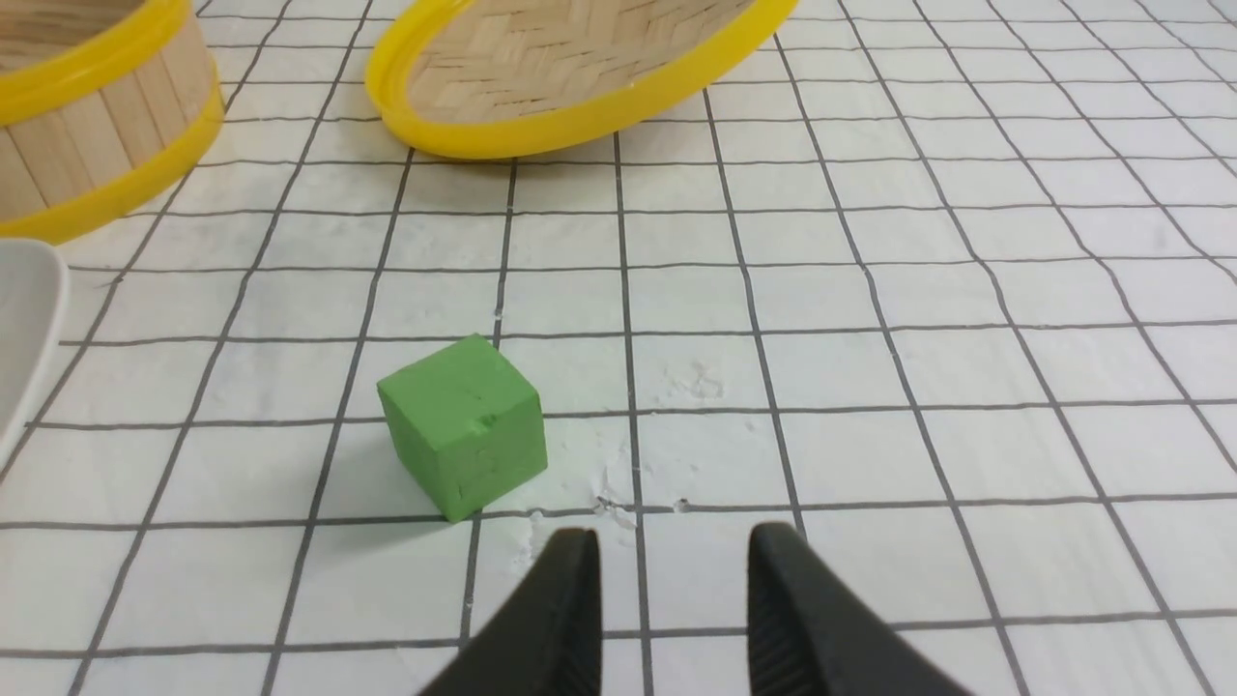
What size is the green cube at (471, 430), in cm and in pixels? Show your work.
Physical size ≈ 4.7 cm
Edges: (426, 357), (509, 491)
Apparent size = √((509 - 426)² + (491 - 357)²) = 158 px
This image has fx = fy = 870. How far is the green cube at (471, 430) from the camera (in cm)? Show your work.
Depth = focal length · physical size / apparent size = 870 · 4.7 / 158 = 25.9 cm
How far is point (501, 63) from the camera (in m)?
0.435
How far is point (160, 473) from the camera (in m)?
0.270
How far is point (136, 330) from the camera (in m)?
0.316
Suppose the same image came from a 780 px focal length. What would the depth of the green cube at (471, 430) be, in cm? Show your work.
Depth = focal length · physical size / apparent size = 780 · 4.7 / 158 = 23.2 cm
